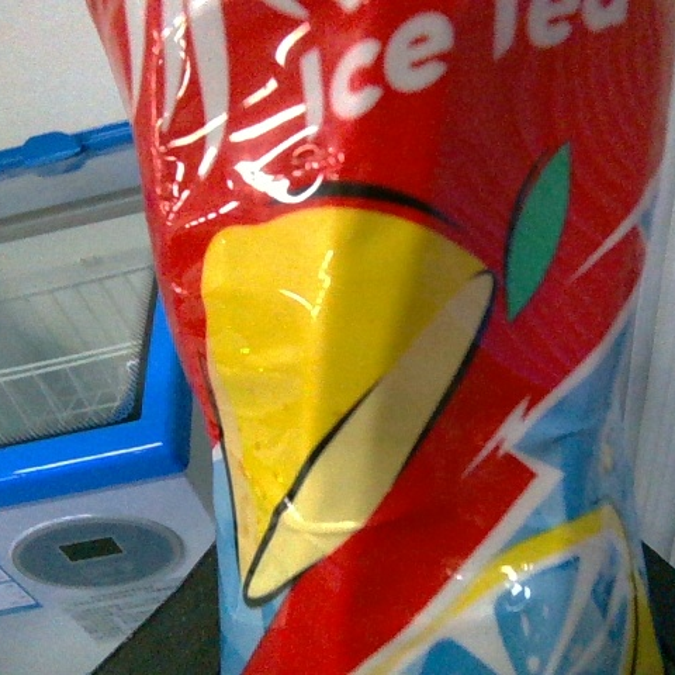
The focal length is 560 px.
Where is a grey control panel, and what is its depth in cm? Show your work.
Position in the image: (93, 553)
Edges: (13, 551), (182, 551)
Size in the image = 182 - 13 = 169 px
Real size ~ 10.8 cm
Depth = focal length * real size / size in the image = 560 * 10.8 / 169 = 35.8 cm
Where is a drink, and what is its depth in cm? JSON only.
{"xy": [409, 353], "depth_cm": 6.0}
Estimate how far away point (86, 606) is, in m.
0.413
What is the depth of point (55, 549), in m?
0.370
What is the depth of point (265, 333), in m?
0.061
